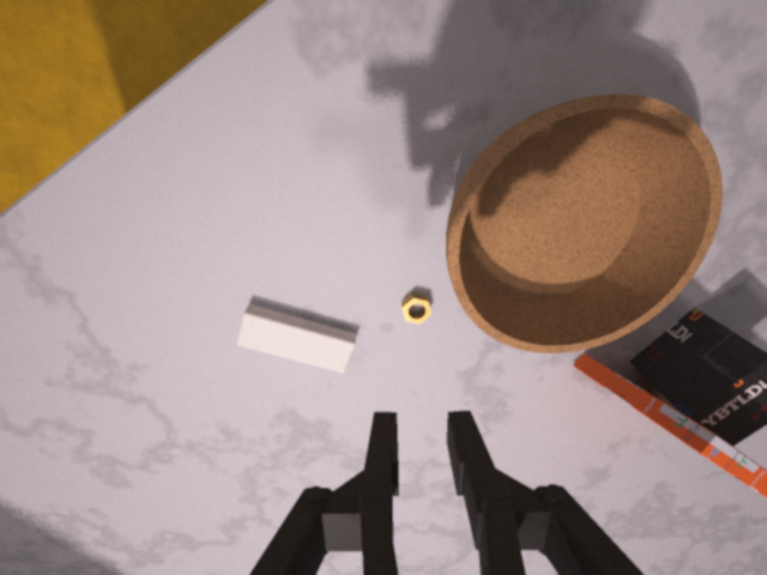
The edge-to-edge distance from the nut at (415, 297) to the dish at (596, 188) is 2.4 cm.
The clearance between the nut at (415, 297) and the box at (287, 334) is 3.4 cm.
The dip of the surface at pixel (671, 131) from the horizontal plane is 85°.
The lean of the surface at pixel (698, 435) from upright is 0°.
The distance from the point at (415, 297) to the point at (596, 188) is 11.1 cm.
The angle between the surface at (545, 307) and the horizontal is 70°.
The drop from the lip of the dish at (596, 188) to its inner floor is 3.5 cm.
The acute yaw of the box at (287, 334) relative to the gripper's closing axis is 21°.
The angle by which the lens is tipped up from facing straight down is 27°.
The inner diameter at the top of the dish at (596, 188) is 11.2 cm.
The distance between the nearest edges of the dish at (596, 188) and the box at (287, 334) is 7.3 cm.
